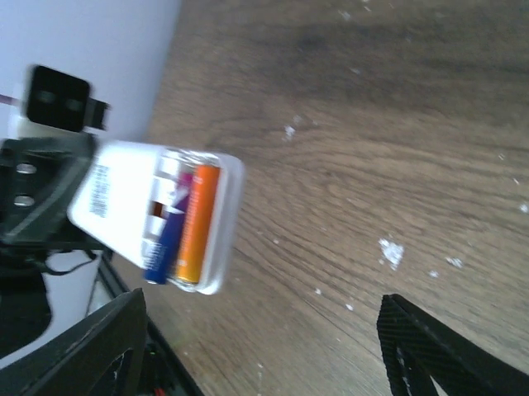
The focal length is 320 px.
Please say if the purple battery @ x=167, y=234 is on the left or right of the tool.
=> Looks like left.
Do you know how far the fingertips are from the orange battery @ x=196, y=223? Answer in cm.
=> Looks like 4.0cm.
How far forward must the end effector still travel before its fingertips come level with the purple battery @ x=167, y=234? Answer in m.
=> Something like 0.029m.
